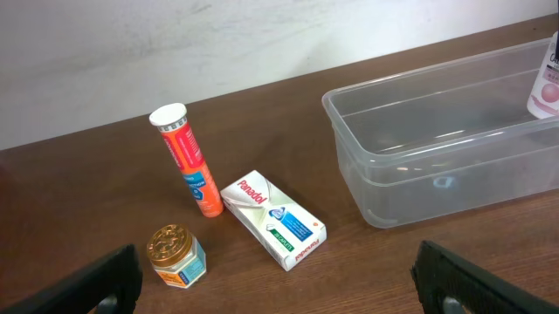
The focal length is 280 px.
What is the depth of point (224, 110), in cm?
54.5
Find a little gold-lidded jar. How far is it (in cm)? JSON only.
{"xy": [175, 252], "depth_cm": 24.3}
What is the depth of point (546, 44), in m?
0.296
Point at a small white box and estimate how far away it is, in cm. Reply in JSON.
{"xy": [288, 230], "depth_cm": 26.7}
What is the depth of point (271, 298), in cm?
24.5
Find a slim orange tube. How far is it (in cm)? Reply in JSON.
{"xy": [168, 118], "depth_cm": 25.5}
